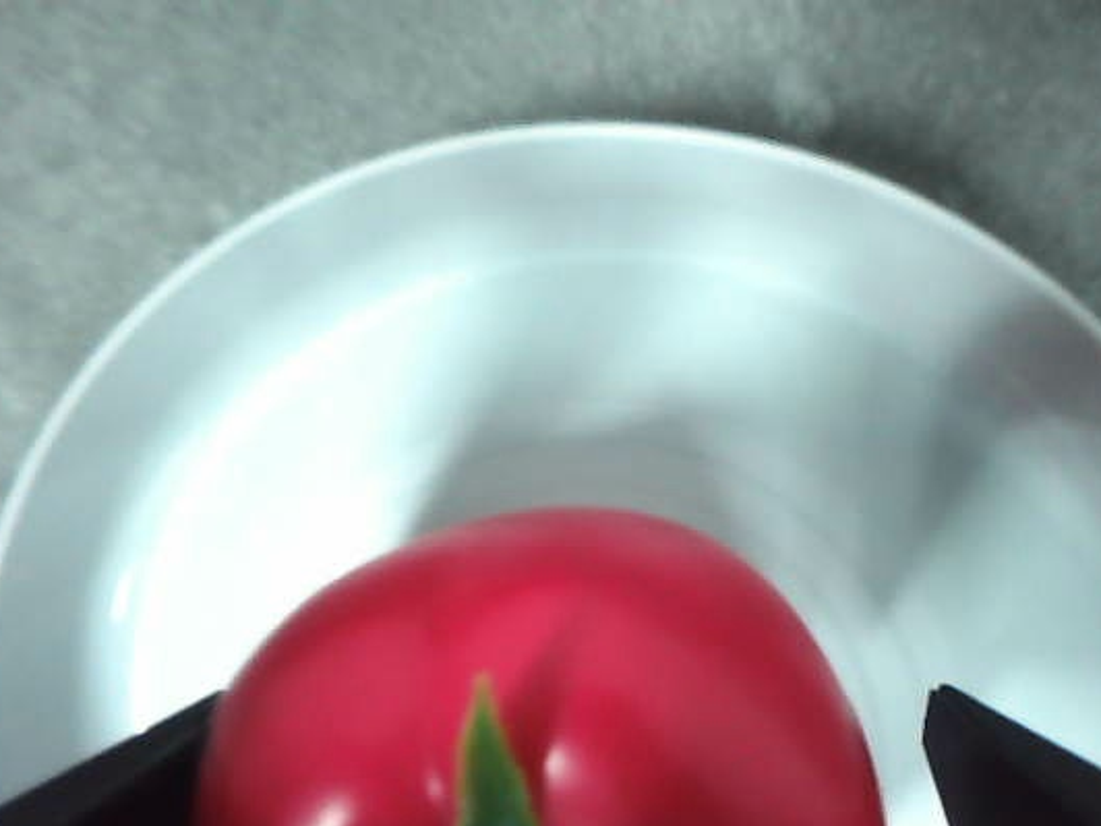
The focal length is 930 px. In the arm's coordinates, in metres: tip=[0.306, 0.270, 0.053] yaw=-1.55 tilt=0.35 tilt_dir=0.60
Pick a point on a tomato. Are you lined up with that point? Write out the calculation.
Tomato: at (543, 727)
Spot straight below the gripper: (589, 718)
Gap right in the picture: about 0.004 m
Gap up in the picture: about 0.014 m
Picture right, in the arm's axes = (cos(yaw), sin(yaw)) = (cos(-1.55), sin(-1.55)) = (0.021, -1.000)
Picture up, in the arm's axes = (-sin(yaw), cos(yaw)) = (1.000, 0.021)
Move = gap right * picture right + gap up * picture up = 0.004 * (0.021, -1.000) + 0.014 * (1.000, 0.021) = (0.014, -0.004) m
Goal = tip + move = (0.306, 0.270) + (0.014, -0.004) = (0.320, 0.266) m
Distance to move = sqrt(0.014^2 + (-0.004)^2) = 0.015 m
Lined up (within 0.02 m)? 0.015 < 0.02, so yes
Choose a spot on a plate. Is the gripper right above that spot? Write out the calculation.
Plate: at (526, 270)
Spot straight below the gripper: (589, 718)
Gap right in the picture: about -0.012 m
Gap up in the picture: about 0.060 m
Picture right, in the arm's axes = (cos(yaw), sin(yaw)) = (cos(-1.55), sin(-1.55)) = (0.021, -1.000)
Picture up, in the arm's axes = (-sin(yaw), cos(yaw)) = (1.000, 0.021)
Move = gap right * picture right + gap up * picture up = -0.012 * (0.021, -1.000) + 0.060 * (1.000, 0.021) = (0.060, 0.013) m
Goal = tip + move = (0.306, 0.270) + (0.060, 0.013) = (0.366, 0.283) m
Distance to move = sqrt(0.060^2 + 0.013^2) = 0.061 m
Lined up (within 0.02 m)? 0.061 >= 0.02, so no
